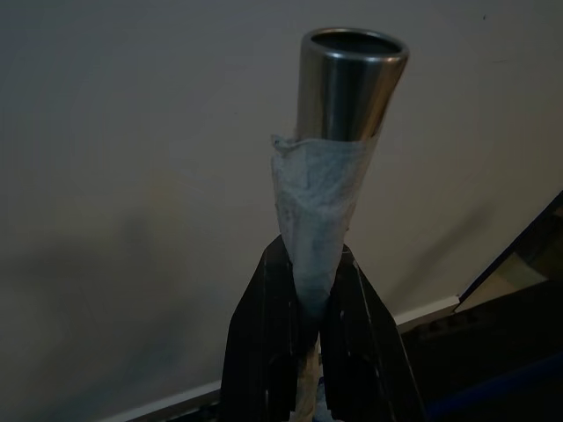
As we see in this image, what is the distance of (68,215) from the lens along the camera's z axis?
0.823ft

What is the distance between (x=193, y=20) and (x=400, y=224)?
1.102 feet

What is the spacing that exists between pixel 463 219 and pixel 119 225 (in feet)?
1.43

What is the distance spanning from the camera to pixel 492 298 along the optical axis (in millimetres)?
896

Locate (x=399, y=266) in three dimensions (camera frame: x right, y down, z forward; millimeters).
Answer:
(178, 83, 541)

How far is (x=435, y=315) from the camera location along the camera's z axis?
0.80 metres

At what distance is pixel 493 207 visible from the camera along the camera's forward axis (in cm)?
49.9

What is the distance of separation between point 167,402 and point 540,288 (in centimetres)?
94.5

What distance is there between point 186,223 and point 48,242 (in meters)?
0.10

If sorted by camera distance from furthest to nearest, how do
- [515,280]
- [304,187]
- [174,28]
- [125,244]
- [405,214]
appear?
[515,280] → [405,214] → [125,244] → [174,28] → [304,187]

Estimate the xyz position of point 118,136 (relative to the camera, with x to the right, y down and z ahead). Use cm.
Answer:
(-10.3, -4.8, 22.1)

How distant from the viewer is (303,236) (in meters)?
0.07

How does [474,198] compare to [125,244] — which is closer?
[125,244]

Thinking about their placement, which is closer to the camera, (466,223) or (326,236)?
(326,236)

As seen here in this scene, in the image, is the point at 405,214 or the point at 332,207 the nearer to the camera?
the point at 332,207

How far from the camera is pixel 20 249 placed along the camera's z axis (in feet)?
0.84

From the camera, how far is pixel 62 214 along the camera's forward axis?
0.25 meters

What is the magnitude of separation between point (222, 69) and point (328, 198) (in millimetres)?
178

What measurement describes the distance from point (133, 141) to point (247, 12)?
0.347 feet

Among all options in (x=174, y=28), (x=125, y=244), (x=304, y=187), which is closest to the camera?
(x=304, y=187)

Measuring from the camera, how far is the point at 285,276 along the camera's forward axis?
76 millimetres

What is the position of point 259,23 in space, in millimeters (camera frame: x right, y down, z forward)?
(-14, -108, 201)

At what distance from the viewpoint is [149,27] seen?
18.4cm
